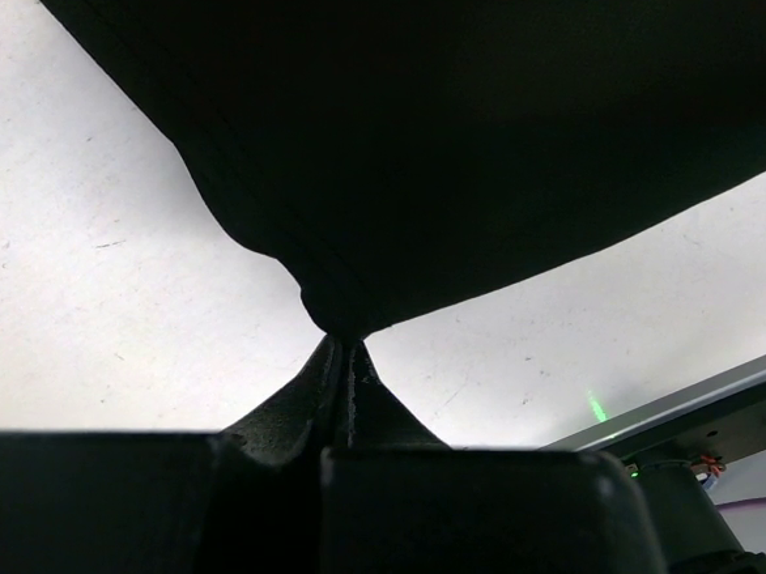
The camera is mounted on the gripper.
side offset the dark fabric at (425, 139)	0.9 in to the right
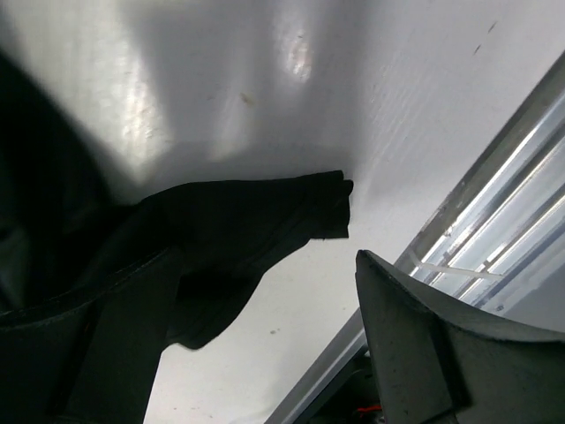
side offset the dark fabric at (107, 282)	1.8 in to the left
